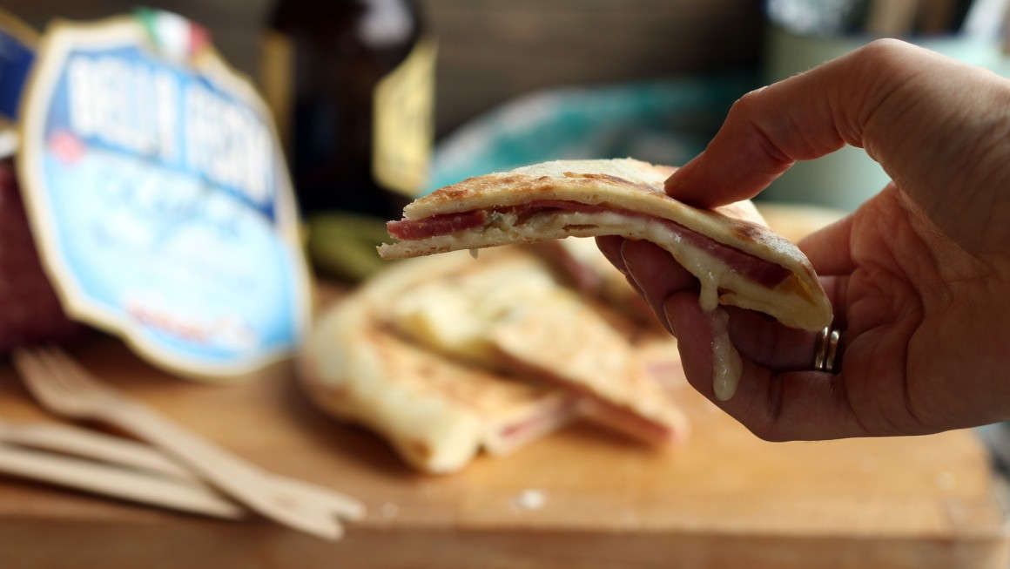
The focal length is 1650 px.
From the camera's viewpoint, the farther of the blurred flatbread in background near (538, 336) and the melted cheese near (723, 358) is the blurred flatbread in background.
The physical length of the folded flatbread wedge near (633, 216) comes to roughly 11.0 cm.
The estimated width of the melted cheese near (723, 358) is 0.7 cm.
In the real world, the longest dimension of the slice of ham near (547, 206) is about 10.6 cm.
In terms of distance to the camera, between the wooden fork near (183, 444) and the slice of ham near (547, 206) the larger belongs to the wooden fork.
